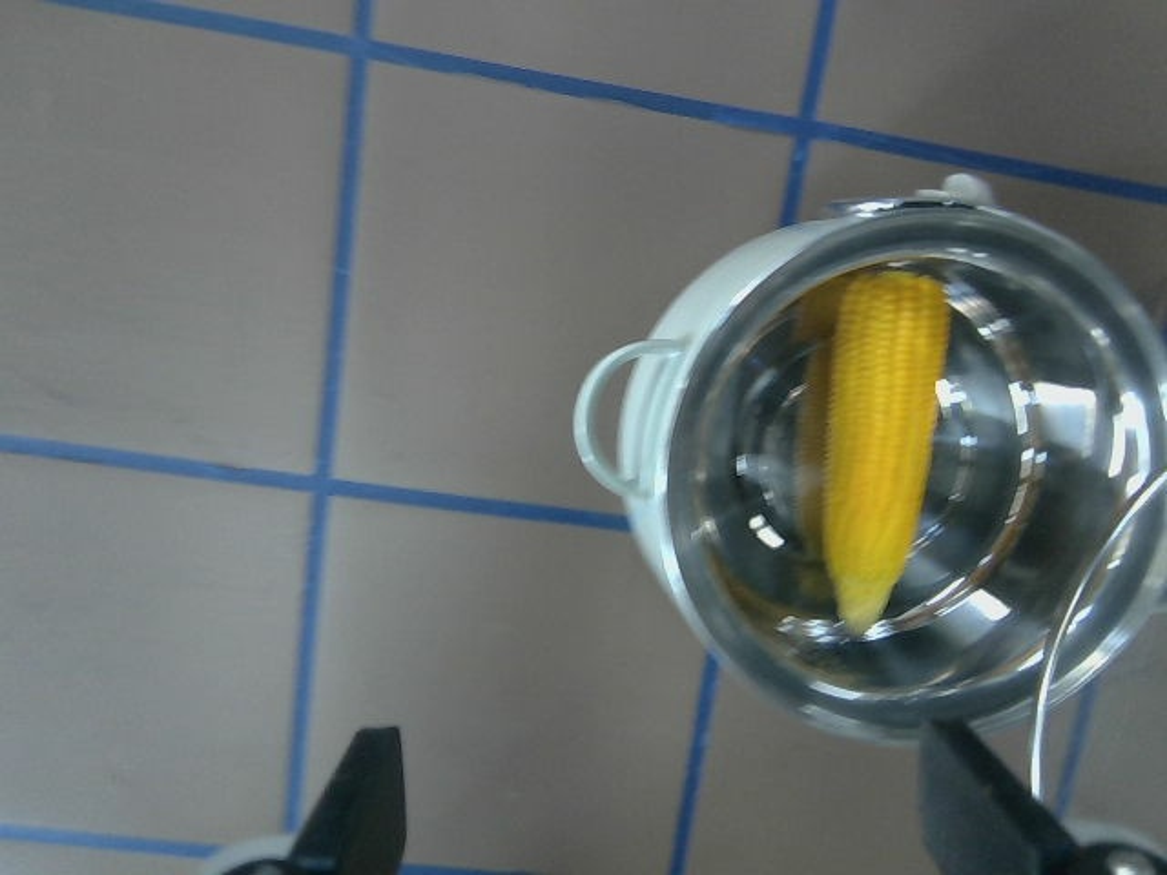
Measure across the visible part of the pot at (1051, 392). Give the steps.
Real span ≈ 23.5 cm
Edge pixels: (700, 635), (1114, 277)
Span in the image = √((1114 − 700)² + (635 − 277)²) = 547 px
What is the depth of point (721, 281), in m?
0.37
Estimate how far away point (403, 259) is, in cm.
46.1
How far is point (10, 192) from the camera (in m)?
0.44
